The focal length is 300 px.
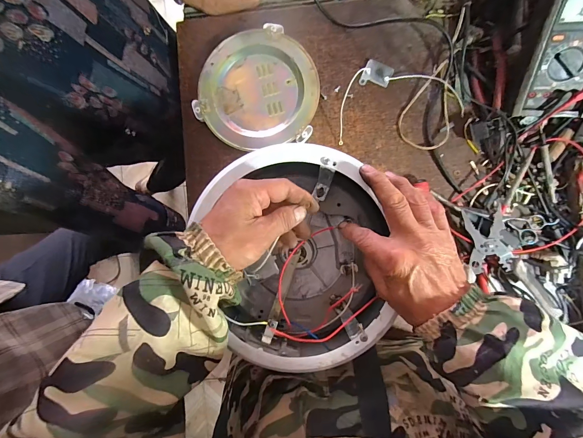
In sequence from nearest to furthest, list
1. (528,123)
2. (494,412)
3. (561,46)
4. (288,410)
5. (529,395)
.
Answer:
(529,395) < (494,412) < (288,410) < (561,46) < (528,123)

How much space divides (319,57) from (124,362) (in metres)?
0.53

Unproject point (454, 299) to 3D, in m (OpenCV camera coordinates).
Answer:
(0.144, 0.071, 0.262)

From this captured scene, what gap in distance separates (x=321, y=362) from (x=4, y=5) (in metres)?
0.47

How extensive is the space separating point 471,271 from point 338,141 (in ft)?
1.00

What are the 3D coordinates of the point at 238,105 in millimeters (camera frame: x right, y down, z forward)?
(-92, -197, 517)

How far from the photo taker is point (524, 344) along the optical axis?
232 mm

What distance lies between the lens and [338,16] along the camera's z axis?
1.742 ft

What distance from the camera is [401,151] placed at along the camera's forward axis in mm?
511

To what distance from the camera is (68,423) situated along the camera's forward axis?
0.691ft

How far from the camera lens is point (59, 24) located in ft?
1.09

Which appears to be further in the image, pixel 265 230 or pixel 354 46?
pixel 354 46

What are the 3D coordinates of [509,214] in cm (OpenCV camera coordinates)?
(35.8, -0.8, 48.8)

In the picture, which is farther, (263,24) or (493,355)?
(263,24)

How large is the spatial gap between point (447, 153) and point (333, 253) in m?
0.28

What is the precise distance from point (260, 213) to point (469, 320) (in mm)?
205

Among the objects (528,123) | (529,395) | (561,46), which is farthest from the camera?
(528,123)

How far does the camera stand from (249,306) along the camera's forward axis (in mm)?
382

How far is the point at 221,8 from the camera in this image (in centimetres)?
51.8

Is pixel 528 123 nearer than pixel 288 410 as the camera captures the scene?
No

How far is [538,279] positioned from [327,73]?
494 millimetres

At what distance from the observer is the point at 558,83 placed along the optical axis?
1.425 feet

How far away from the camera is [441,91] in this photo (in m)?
0.50
